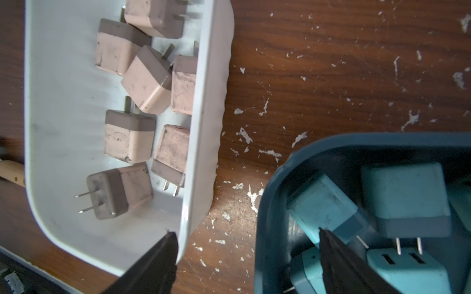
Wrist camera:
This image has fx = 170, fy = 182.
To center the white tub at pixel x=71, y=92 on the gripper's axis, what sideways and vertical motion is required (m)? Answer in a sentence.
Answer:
Correction is 0.171 meters to the left and 0.061 meters up.
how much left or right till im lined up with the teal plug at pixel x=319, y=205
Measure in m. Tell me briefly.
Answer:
About 0.055 meters to the right, I think.
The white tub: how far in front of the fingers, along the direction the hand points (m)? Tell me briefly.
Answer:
About 0.105 meters, forward only.
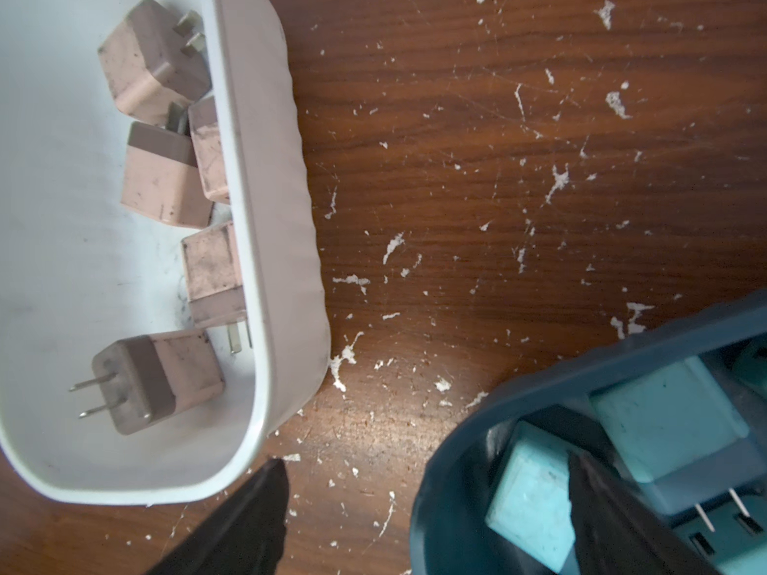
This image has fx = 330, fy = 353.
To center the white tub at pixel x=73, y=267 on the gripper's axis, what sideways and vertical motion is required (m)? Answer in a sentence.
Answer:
Correction is 0.202 meters to the left and 0.013 meters up.
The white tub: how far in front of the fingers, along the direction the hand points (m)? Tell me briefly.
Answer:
About 0.114 meters, forward only.
